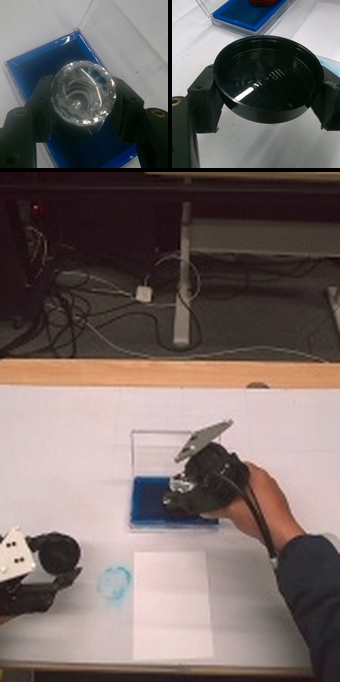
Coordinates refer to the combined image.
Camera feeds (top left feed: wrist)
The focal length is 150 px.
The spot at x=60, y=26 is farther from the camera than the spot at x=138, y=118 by 4.2 inches.
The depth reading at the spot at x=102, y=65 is 6.3 inches.
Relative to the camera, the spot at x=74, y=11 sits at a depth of 7.8 inches.
